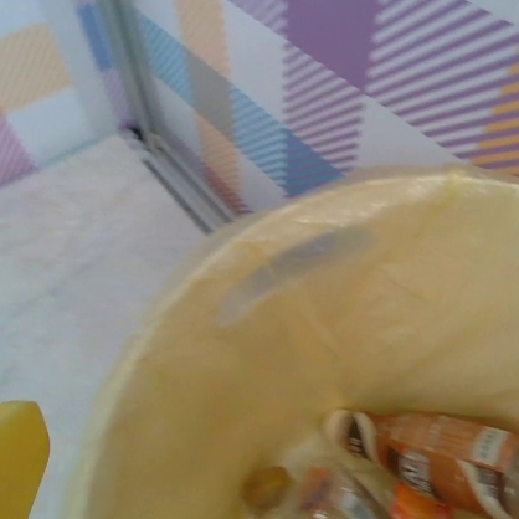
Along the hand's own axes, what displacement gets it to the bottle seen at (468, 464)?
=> Right 10.9 cm / down 17.1 cm / forward 12.9 cm.
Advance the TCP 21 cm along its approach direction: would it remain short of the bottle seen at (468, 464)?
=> No.
